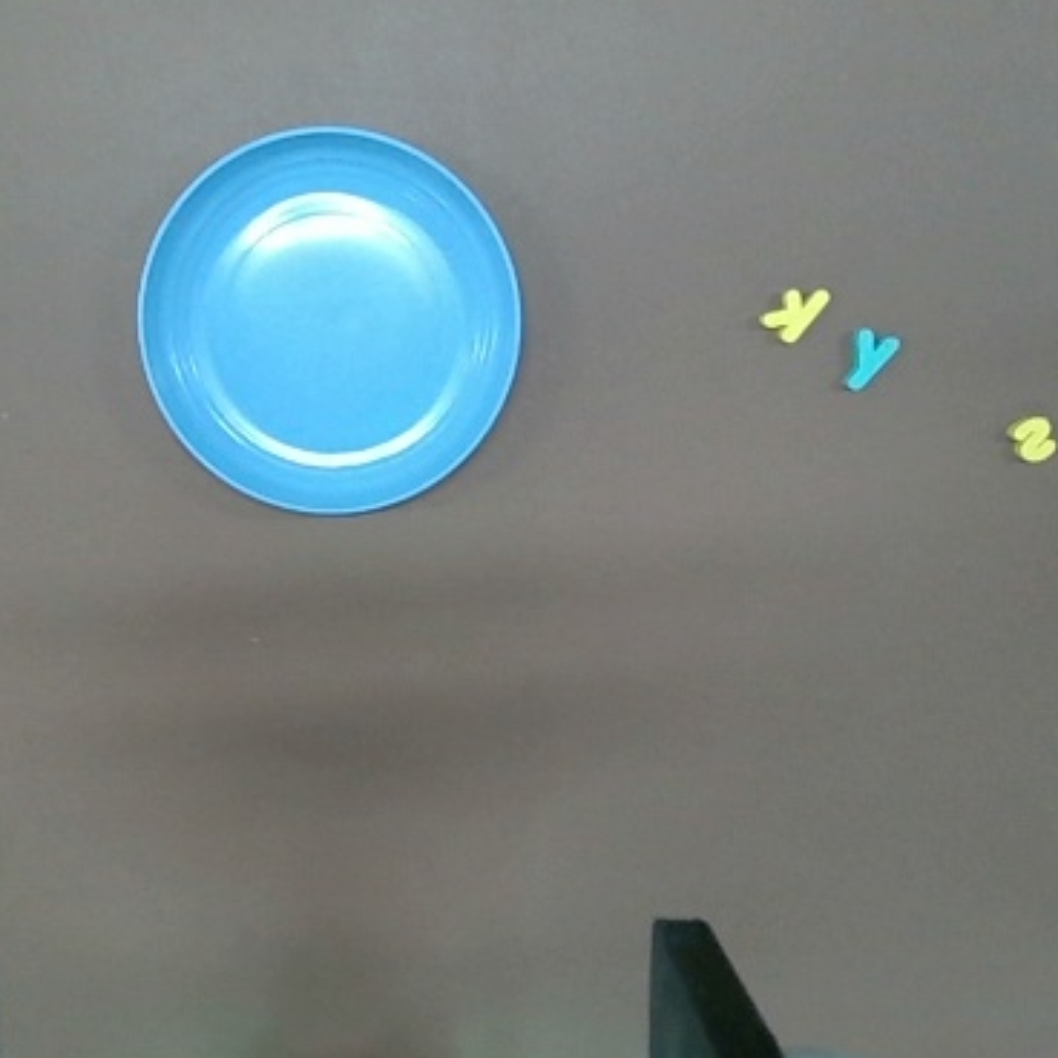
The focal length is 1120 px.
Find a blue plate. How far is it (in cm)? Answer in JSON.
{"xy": [332, 317], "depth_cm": 59.1}
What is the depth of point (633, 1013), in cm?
68.8
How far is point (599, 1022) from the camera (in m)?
0.69
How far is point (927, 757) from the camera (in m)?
0.65
